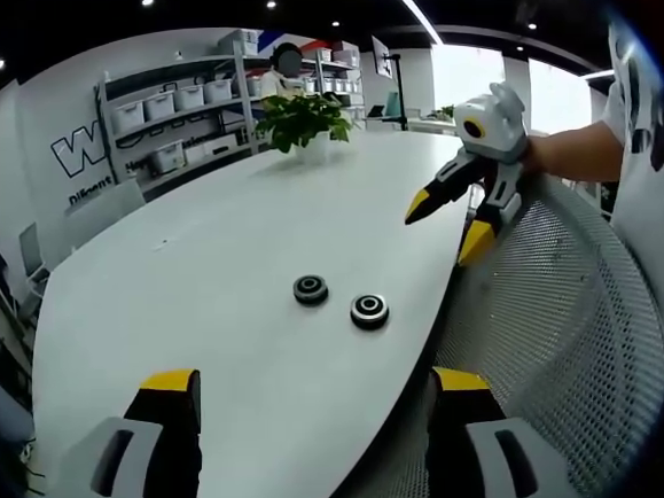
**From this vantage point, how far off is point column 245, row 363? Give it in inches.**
9.1

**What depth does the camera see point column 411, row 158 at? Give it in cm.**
89.9

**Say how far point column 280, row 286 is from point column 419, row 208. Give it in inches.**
8.4

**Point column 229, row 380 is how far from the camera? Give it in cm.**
21.4

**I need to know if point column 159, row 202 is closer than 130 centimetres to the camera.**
yes

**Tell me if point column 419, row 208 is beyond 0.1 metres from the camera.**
yes

